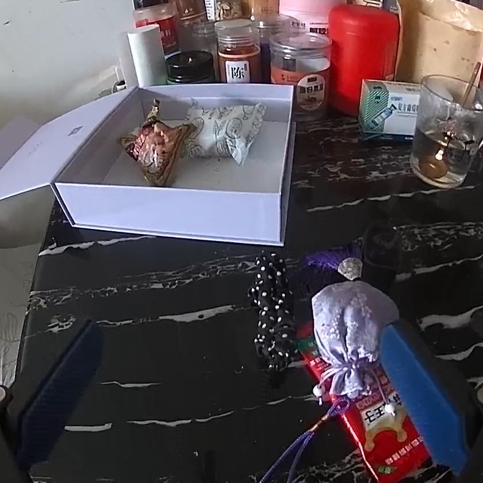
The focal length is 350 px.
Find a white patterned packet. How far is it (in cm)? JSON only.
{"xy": [225, 127], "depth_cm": 43.8}
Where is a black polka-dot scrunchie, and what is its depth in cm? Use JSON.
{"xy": [271, 311], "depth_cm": 28.7}
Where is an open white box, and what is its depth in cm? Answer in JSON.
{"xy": [180, 212], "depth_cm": 35.9}
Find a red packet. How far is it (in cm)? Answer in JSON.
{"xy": [387, 443], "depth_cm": 20.8}
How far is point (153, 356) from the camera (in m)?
0.287
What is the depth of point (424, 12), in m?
0.426
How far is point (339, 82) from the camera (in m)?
0.528
